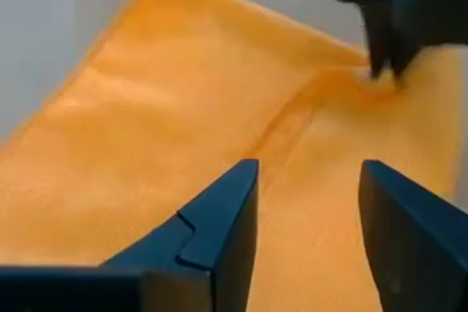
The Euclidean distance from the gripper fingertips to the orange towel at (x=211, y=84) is 6.0 inches.
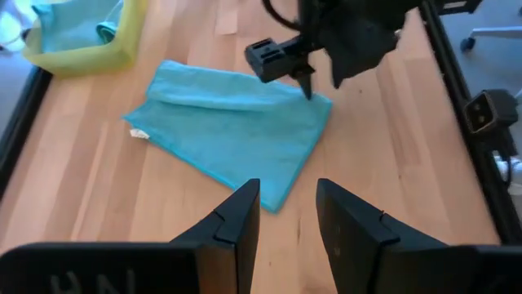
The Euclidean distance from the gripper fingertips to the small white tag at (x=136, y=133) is 15.7 inches.
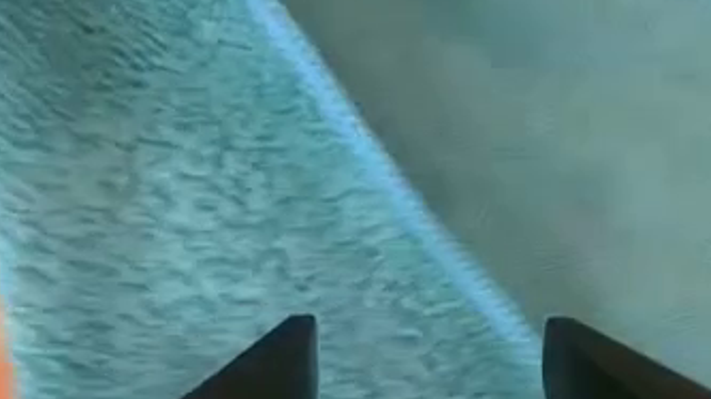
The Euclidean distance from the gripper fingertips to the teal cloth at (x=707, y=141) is 3.9 inches.
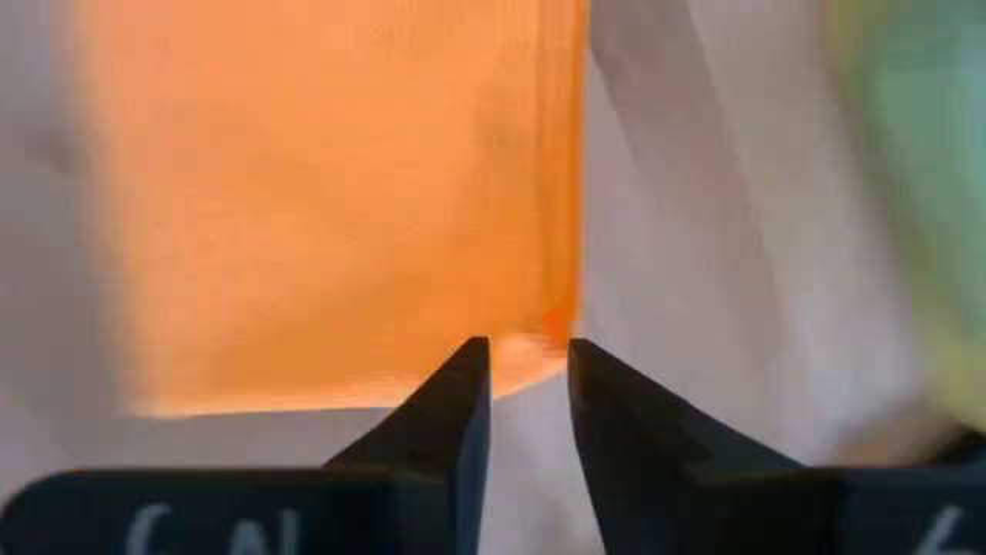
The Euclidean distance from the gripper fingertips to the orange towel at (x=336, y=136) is 4.4 inches.
